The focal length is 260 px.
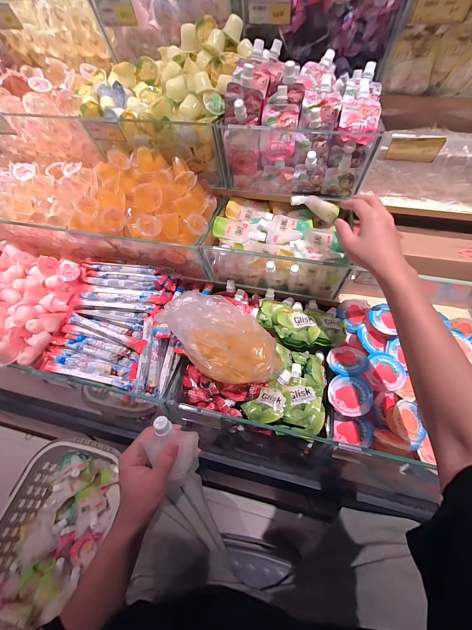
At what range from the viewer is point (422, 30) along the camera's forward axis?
48.4cm

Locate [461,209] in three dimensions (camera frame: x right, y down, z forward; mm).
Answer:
(503, -235, 588)

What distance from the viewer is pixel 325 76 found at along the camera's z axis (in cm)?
48.6

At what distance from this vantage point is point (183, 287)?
68.5cm

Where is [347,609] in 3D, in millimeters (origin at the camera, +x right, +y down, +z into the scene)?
(218, 575, 516)

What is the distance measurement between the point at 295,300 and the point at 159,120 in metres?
0.47

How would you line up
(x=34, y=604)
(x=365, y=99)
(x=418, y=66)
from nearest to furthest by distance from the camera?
(x=365, y=99), (x=418, y=66), (x=34, y=604)

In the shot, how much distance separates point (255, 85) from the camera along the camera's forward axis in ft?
1.63

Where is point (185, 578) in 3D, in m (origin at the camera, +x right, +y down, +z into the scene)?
(-0.102, 0.527, 0.528)

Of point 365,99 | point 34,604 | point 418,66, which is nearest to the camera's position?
point 365,99

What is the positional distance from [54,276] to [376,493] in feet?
3.08

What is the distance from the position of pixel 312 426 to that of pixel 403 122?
2.535 feet

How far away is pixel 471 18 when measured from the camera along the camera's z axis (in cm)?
45.6

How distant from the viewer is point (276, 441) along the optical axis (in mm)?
554

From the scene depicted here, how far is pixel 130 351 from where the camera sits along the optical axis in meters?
0.58

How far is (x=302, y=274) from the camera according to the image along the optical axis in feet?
2.06

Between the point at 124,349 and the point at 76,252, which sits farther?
the point at 76,252

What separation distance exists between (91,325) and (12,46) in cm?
74.0

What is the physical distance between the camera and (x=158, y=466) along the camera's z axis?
0.33m

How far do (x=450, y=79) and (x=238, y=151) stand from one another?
0.46m

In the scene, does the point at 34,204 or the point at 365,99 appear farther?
the point at 34,204

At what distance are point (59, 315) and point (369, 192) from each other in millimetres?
769

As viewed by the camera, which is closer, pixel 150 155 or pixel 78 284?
pixel 150 155
